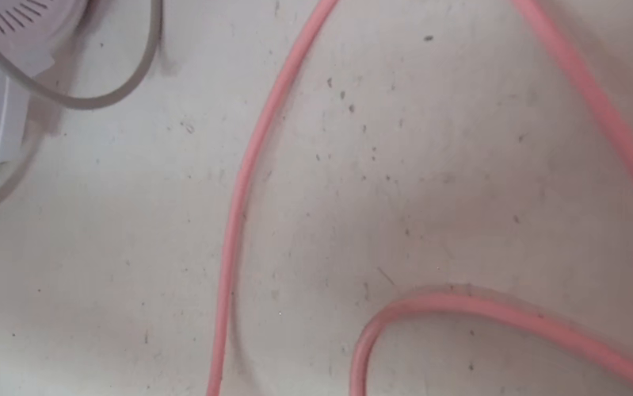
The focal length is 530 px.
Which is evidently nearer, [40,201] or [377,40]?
[377,40]

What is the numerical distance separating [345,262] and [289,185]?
0.031 m

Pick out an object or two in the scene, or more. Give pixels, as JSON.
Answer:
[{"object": "pink cable", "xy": [244, 185]}]

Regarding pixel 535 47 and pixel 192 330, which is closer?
pixel 535 47

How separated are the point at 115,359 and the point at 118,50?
0.120 metres

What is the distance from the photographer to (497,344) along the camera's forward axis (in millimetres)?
130

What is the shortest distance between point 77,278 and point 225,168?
99mm

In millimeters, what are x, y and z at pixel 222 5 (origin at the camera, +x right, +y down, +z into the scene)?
(-33, -61, 195)

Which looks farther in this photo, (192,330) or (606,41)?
(192,330)

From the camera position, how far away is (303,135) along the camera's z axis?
0.559 ft

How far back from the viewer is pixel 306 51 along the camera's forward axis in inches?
6.76

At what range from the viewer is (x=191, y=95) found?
201mm

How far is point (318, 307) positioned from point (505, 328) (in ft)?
0.186

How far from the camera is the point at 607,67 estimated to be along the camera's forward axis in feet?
0.401

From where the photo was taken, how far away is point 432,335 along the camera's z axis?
0.140m

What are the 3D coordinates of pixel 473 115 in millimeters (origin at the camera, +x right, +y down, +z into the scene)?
(40, -19, 139)

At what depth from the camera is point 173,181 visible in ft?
0.671

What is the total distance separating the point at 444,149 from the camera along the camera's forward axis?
0.143 m
